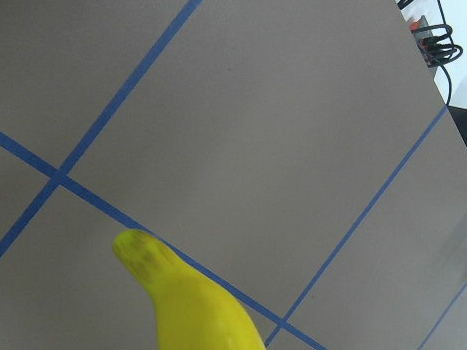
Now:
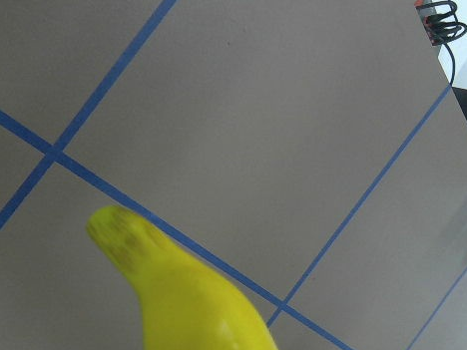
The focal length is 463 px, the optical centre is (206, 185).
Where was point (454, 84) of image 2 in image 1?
[451, 103]
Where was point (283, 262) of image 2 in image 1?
[283, 280]
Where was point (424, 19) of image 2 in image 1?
[420, 41]
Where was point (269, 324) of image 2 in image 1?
[269, 341]
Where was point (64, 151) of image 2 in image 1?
[69, 174]
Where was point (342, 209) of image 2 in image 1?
[341, 228]
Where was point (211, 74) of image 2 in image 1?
[211, 99]
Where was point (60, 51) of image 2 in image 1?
[66, 79]
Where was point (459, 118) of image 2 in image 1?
[456, 137]
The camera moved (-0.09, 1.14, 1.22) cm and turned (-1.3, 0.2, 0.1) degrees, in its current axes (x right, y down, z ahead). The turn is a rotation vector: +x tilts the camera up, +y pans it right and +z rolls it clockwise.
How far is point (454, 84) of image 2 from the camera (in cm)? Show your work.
Match in image 1: (451, 103)
Lens distortion: small
Corrected for the turn = (451, 103) rotated by (1.3, -0.2, -0.1) degrees = (450, 92)
Shift in y = 92 - 84 = 8 px, too small to triangulate
Estimated depth: about 84.8 cm
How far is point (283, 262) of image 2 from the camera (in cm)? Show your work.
Match in image 1: (283, 280)
Lens distortion: small
Corrected for the turn = (283, 280) rotated by (1.3, -0.2, -0.1) degrees = (281, 269)
Shift in y = 269 - 262 = 7 px, too small to triangulate
Estimated depth: about 61.7 cm
